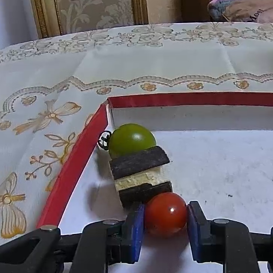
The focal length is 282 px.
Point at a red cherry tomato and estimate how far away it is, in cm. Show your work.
Pixel: (165, 214)
Opposite edges: (165, 191), (165, 237)
Apparent size = 237 - 191 = 46 px
Physical size ≈ 2.5 cm
Depth = focal length * physical size / apparent size = 282 * 2.5 / 46 = 15.3 cm
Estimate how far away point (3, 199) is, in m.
0.188
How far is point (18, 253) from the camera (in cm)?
8.0
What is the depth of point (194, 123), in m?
0.239
